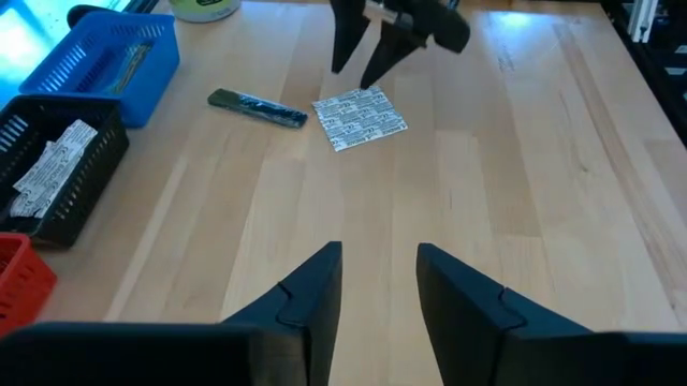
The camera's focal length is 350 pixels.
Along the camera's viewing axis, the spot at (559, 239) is 32 centimeters out.
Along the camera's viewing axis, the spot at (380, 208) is 34 centimeters out.
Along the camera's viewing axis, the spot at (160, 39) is 41 centimeters out.
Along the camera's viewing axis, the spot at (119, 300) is 29 centimeters out.
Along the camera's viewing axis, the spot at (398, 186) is 36 centimeters out.
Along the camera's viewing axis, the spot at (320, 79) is 45 centimeters out.
